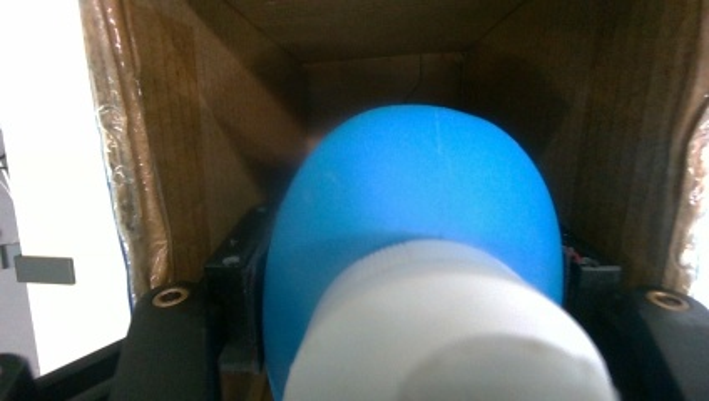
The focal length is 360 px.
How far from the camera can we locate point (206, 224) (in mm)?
81

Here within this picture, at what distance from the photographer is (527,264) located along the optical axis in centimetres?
6.3

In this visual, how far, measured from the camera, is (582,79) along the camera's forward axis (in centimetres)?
8.2

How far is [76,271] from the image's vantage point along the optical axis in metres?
0.255

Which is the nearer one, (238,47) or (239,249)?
(239,249)

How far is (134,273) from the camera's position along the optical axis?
0.209 ft

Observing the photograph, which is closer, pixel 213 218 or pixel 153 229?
pixel 153 229

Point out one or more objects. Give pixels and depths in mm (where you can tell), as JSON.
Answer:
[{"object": "blue bottle", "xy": [410, 191], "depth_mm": 59}, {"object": "white cap", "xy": [443, 335]}]

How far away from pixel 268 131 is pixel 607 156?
100mm

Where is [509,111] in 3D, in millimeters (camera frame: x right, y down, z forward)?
(54, -31, 125)

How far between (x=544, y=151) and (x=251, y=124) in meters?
0.083

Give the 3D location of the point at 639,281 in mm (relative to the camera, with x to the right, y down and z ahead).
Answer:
(51, 14, 63)

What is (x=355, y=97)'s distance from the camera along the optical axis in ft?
0.682

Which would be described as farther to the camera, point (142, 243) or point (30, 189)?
point (30, 189)

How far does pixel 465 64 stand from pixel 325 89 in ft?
0.255

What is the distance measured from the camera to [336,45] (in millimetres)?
164

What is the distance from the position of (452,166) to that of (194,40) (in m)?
0.060

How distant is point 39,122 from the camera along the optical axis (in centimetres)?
23.7
